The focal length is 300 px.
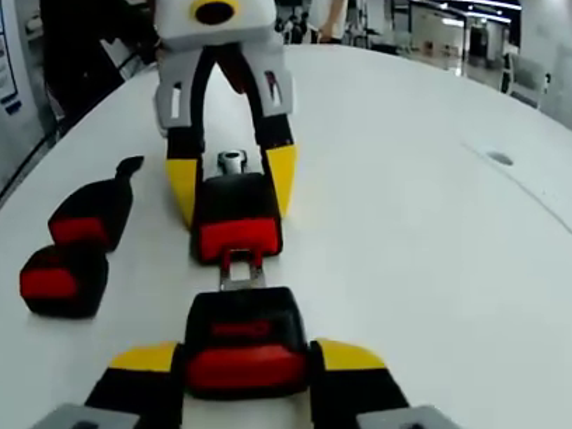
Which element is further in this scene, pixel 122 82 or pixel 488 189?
pixel 122 82

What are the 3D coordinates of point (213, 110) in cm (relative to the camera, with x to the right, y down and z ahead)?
(-11.0, -16.6, 43.7)

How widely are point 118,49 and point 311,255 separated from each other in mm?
1252

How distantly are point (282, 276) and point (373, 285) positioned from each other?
53 millimetres

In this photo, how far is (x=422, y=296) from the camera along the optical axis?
6.04 inches

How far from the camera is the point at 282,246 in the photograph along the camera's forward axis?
7.02 inches

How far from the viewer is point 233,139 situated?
1.089 feet

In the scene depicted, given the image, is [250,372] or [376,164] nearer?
[250,372]

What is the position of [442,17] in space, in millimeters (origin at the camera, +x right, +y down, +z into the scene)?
(3296, -3792, 4294)

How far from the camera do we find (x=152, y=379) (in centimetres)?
7.1

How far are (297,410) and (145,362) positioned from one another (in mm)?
67

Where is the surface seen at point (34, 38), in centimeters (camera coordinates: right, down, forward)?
(-195.3, -146.7, 140.7)

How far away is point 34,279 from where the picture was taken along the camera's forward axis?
0.381ft

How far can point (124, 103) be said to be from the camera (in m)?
0.546

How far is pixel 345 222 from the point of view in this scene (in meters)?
0.208

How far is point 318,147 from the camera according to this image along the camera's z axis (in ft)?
1.014

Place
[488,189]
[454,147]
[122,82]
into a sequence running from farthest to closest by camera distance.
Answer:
1. [122,82]
2. [454,147]
3. [488,189]

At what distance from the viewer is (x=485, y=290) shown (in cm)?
15.3

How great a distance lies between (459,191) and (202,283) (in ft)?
0.771

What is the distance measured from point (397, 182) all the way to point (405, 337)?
154 millimetres

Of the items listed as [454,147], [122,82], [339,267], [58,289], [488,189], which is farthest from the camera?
[122,82]

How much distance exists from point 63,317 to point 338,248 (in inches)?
6.91

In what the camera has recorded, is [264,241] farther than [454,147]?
No
